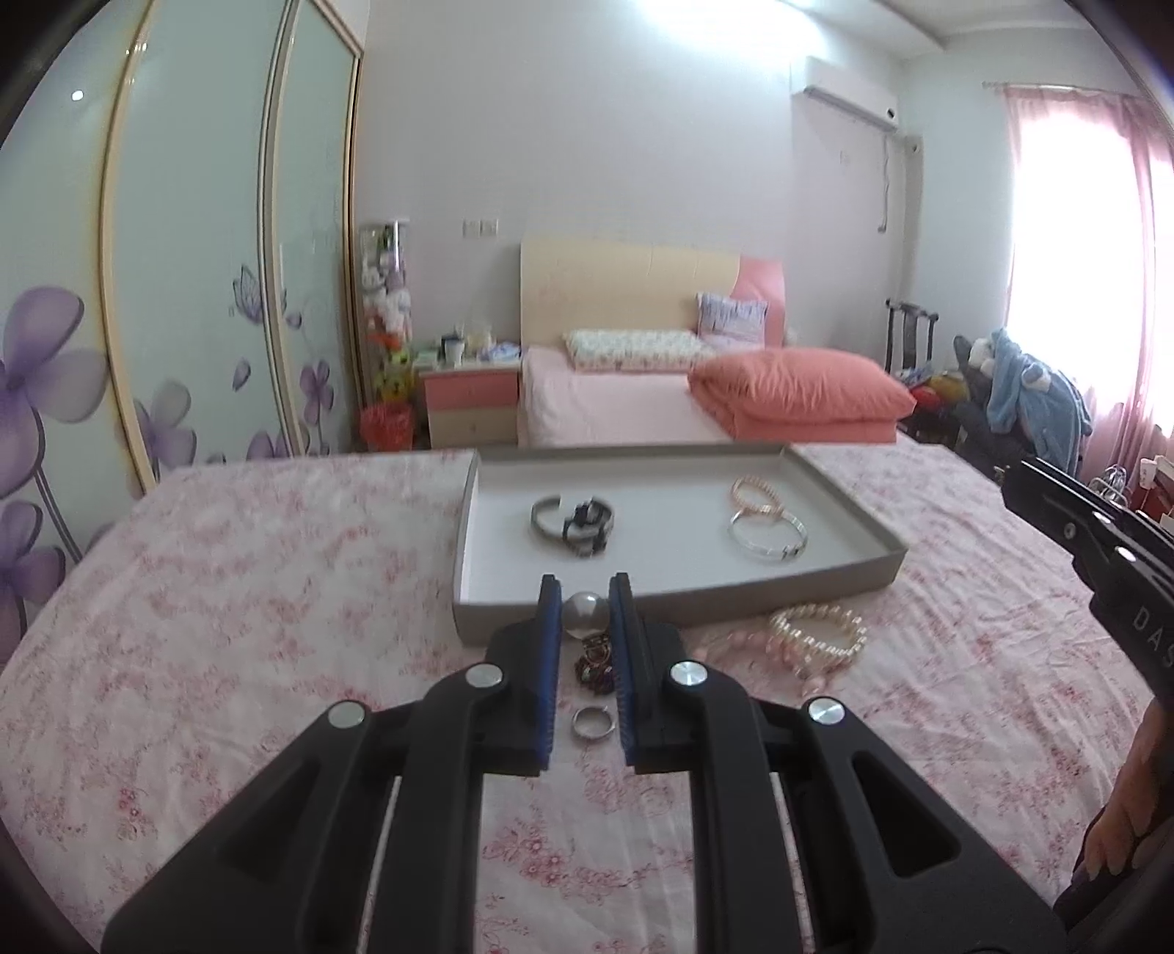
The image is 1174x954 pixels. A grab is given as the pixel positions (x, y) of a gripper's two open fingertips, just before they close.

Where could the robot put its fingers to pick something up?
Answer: [[518, 523], [627, 525]]

